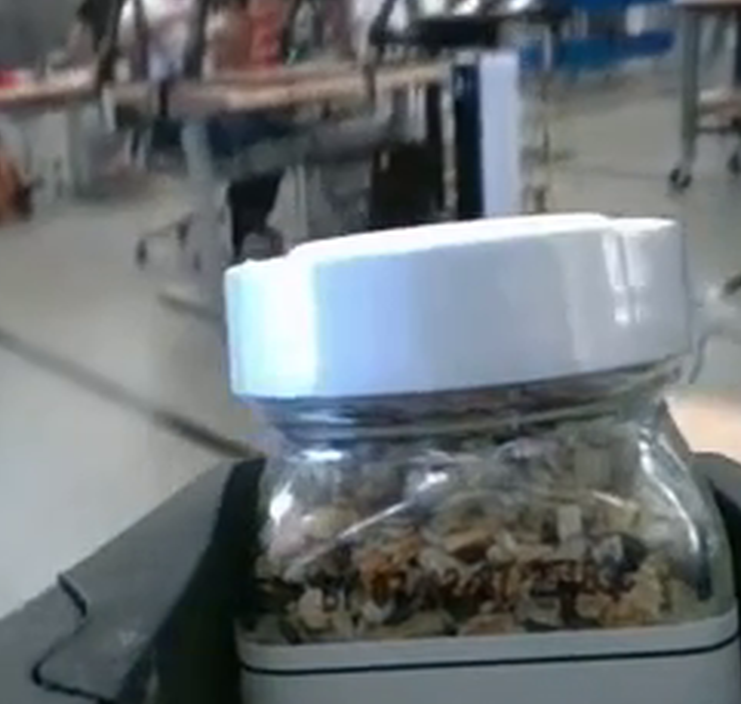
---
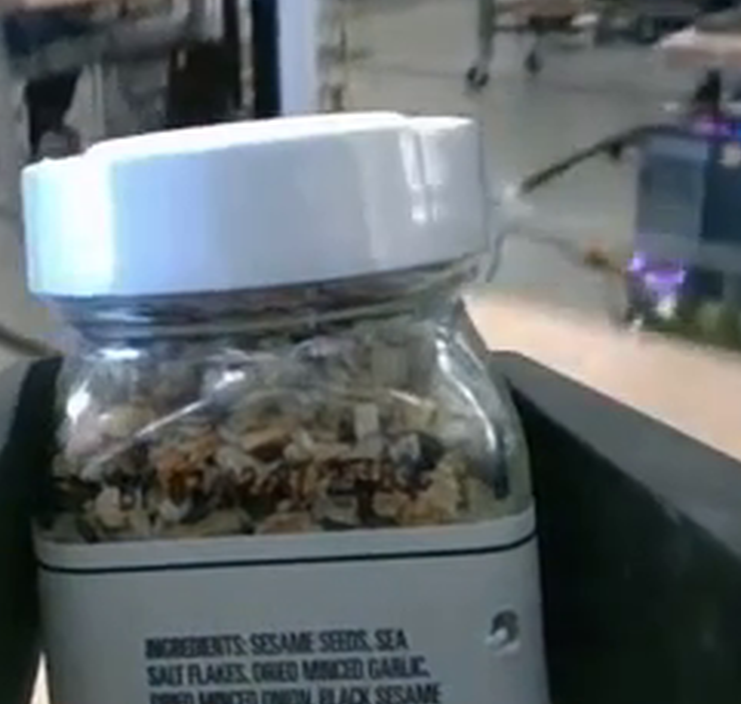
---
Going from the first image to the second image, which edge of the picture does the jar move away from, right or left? right
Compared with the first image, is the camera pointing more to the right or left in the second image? right
